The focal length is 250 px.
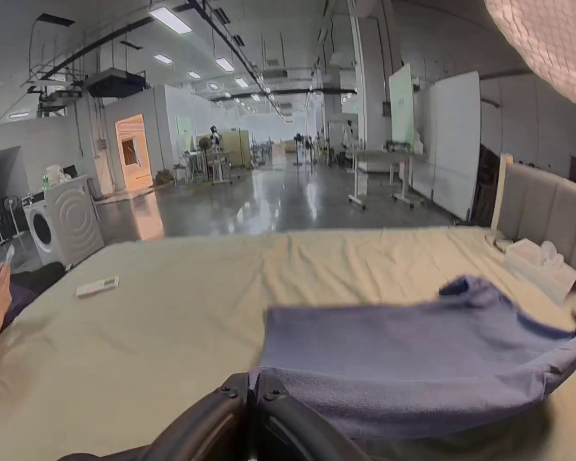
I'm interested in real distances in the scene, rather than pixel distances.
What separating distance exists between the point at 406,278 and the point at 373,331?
0.822 ft

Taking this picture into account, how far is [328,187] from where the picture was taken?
14.611ft

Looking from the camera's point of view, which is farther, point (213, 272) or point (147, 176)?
point (147, 176)

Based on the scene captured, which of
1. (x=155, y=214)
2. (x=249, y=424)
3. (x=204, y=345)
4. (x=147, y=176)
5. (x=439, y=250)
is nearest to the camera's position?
(x=249, y=424)

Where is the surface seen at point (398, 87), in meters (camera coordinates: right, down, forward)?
(1.935, -2.530, 3.633)

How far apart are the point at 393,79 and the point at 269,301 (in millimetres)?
4758

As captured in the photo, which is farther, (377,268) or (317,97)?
(317,97)

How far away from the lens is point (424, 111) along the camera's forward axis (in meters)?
3.322

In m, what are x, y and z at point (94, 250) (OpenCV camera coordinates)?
(-2.028, 0.136, 2.073)

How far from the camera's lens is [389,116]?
526.2 cm

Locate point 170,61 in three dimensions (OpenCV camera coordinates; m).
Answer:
(-3.188, -5.087, 5.652)

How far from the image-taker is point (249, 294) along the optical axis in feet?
1.914

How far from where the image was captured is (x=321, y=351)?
0.400 meters

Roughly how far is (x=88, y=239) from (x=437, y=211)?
4248 mm

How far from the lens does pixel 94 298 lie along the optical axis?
22.35 inches

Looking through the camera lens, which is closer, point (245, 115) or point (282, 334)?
point (282, 334)

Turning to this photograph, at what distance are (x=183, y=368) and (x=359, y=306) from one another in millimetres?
388

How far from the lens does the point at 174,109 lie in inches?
238.46

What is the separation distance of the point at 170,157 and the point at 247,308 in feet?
22.511

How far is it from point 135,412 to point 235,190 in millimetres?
4576

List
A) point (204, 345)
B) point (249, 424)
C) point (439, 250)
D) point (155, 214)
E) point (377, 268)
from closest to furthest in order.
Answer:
point (249, 424), point (204, 345), point (377, 268), point (439, 250), point (155, 214)

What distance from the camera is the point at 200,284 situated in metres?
0.638

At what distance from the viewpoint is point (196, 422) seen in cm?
5.7
